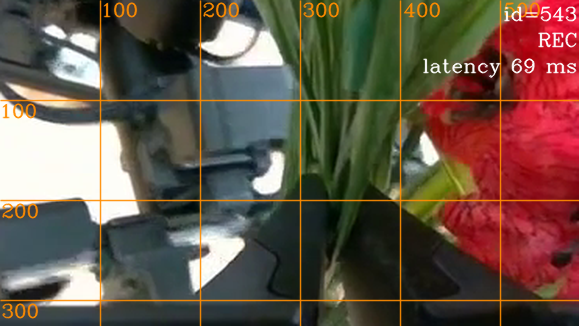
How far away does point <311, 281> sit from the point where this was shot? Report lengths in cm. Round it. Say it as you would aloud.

seven centimetres

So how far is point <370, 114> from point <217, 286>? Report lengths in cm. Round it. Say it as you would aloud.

four centimetres

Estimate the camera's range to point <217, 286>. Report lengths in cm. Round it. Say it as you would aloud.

six centimetres

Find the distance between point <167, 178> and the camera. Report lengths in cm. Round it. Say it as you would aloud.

twenty-two centimetres

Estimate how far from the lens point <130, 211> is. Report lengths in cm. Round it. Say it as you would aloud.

thirty-eight centimetres

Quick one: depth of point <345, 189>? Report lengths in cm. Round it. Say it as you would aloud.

nine centimetres

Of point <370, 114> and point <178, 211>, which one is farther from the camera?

point <178, 211>

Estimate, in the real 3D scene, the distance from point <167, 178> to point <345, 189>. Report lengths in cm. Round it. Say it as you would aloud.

fourteen centimetres

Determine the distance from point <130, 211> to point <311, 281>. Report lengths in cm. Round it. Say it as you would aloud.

thirty-four centimetres

